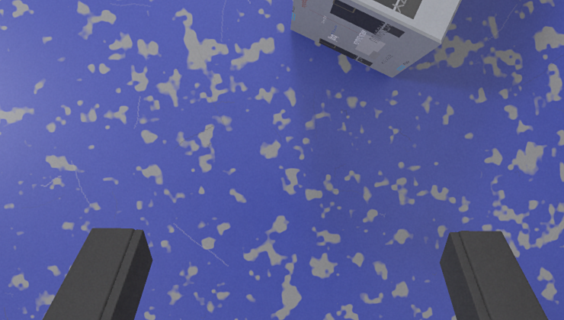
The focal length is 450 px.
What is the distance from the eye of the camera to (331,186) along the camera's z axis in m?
0.210

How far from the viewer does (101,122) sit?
0.209 m

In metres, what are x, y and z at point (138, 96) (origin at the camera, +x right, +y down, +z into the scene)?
(-0.066, -0.029, 0.209)

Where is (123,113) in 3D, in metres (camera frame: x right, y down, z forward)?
(-0.073, -0.022, 0.209)

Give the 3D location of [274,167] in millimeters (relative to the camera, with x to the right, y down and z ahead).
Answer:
(-3, 4, 210)

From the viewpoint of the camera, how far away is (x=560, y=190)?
211 mm

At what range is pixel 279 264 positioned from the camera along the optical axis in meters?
0.210

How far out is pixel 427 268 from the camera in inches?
8.31

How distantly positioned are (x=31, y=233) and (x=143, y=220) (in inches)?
2.03

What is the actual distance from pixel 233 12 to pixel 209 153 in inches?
2.62

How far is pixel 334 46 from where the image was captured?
204mm

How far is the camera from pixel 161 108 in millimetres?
209

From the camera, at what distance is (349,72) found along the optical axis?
21.0 centimetres

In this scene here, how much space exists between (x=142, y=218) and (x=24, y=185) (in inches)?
2.21

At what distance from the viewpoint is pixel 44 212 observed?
20.9 centimetres
